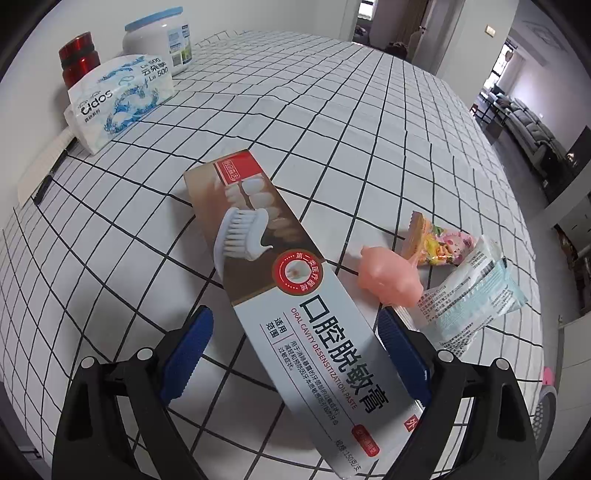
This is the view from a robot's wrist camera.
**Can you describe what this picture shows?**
A two-fingered gripper reaches over a table with a black-and-white grid cloth, where a long box, a small pink object, some packets and a few containers are laid out, with a living area in the background.

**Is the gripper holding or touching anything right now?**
It doesn't appear to be holding anything; its open jaws are on either side of the long box with the toothbrush picture.

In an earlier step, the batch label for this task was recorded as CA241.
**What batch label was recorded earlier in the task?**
The batch label recorded was CA241.

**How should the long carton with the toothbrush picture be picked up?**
Grip it across its narrow width near the middle, gently enough not to crush the cardboard.

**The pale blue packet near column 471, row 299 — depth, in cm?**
12.0

